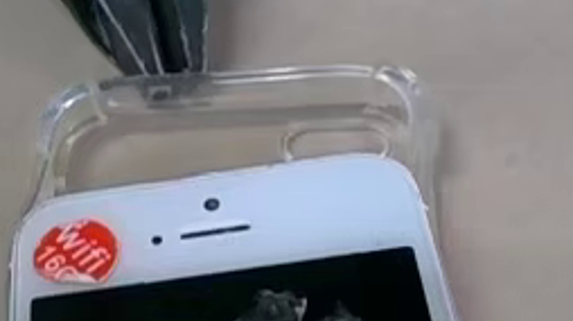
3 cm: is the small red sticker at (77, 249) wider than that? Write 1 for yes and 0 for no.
0
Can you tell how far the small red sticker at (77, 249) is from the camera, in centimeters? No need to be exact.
Roughly 12 cm
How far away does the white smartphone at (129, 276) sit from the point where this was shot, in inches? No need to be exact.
Roughly 5 in
